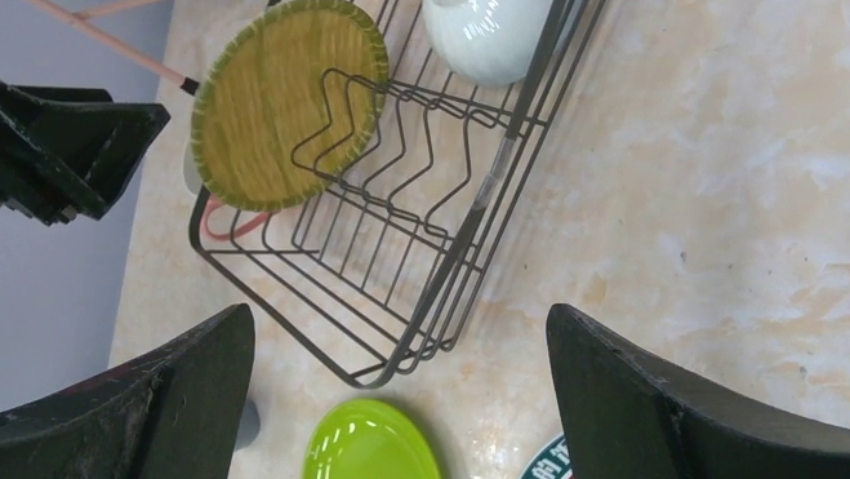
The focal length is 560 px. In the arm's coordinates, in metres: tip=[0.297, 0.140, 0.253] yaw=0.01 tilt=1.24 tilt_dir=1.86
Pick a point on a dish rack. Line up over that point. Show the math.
Dish rack: at (360, 266)
Where the gripper would land: (656, 356)
Error right in the picture ≈ -0.242 m
Error up in the picture ≈ 0.086 m
Picture right, in the arm's axes = (cos(yaw), sin(yaw)) = (cos(0.01), sin(0.01)) = (1.000, 0.010)
Picture up, in the arm's axes = (-sin(yaw), cos(yaw)) = (-0.010, 1.000)
Move = error right * picture right + error up * picture up = -0.242 * (1.000, 0.010) + 0.086 * (-0.010, 1.000) = (-0.243, 0.084) m
Goal = tip + move = (0.297, 0.140) + (-0.243, 0.084) = (0.054, 0.224) m
Length of the move = sqrt((-0.243)^2 + 0.084^2) = 0.257 m
Lined up already (within 0.02 m)? 0.257 >= 0.02, so no
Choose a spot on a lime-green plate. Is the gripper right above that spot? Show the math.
Lime-green plate: at (372, 478)
Where the gripper would land: (656, 356)
Error right in the picture ≈ -0.227 m
Error up in the picture ≈ -0.087 m
Picture right, in the arm's axes = (cos(yaw), sin(yaw)) = (cos(0.01), sin(0.01)) = (1.000, 0.010)
Picture up, in the arm's axes = (-sin(yaw), cos(yaw)) = (-0.010, 1.000)
Move = error right * picture right + error up * picture up = -0.227 * (1.000, 0.010) + (-0.087) * (-0.010, 1.000) = (-0.226, -0.089) m
Goal = tip + move = (0.297, 0.140) + (-0.226, -0.089) = (0.071, 0.051) m
Length of the move = sqrt((-0.226)^2 + (-0.089)^2) = 0.243 m
Lined up (within 0.02 m)? 0.243 >= 0.02, so no
